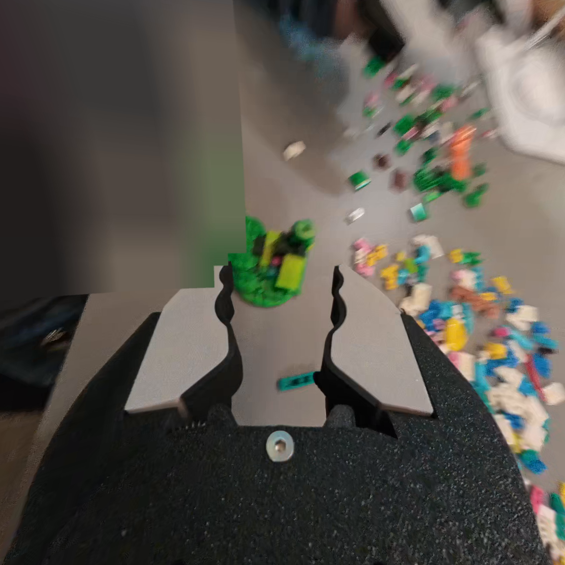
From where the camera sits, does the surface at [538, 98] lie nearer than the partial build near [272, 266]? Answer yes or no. No
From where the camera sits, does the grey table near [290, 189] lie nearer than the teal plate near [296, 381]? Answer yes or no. No
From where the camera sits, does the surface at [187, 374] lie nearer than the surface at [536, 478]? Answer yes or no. Yes
